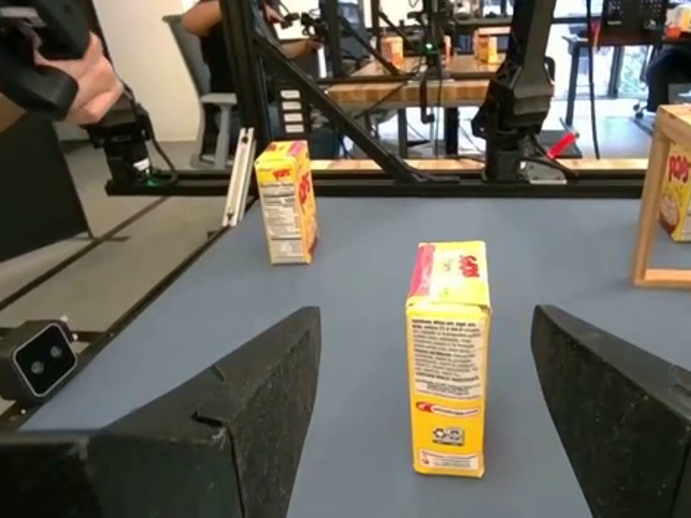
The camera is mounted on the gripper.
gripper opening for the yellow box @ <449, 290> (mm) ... 40
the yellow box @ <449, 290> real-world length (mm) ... 139
